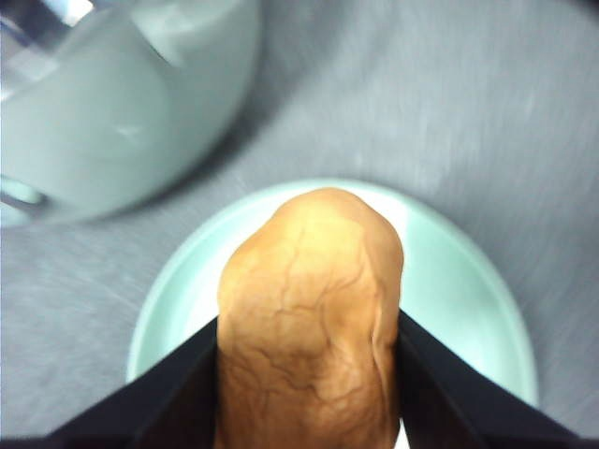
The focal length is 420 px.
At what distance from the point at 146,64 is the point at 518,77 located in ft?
0.70

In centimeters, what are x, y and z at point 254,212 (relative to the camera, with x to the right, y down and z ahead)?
(-3.1, -0.6, 24.5)

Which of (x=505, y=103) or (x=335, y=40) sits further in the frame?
(x=335, y=40)

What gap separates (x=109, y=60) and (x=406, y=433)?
174 millimetres

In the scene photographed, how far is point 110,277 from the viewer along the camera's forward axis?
0.27 metres

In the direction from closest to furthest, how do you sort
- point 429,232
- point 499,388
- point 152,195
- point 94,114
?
point 499,388
point 94,114
point 429,232
point 152,195

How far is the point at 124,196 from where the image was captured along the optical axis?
242mm

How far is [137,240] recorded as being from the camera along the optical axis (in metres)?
0.28

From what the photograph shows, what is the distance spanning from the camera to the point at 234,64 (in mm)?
238

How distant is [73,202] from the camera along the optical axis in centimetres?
22.9

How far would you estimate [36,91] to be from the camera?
16.5 centimetres

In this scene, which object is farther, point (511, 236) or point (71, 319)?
point (71, 319)

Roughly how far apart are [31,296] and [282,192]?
0.600ft

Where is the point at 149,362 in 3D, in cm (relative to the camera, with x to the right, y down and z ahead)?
(-8.6, 7.5, 23.0)

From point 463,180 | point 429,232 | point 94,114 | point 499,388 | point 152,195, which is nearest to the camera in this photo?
point 499,388

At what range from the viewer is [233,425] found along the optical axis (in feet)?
0.30

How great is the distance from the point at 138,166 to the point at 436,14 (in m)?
0.21

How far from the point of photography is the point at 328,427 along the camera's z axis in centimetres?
8.6

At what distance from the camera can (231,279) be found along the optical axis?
0.10m

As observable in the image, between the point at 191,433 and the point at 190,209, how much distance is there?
20.1cm

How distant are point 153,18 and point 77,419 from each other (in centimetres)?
15.7

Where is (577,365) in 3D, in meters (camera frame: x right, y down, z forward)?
(0.136, 0.072, 0.214)

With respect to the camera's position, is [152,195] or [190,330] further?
[152,195]
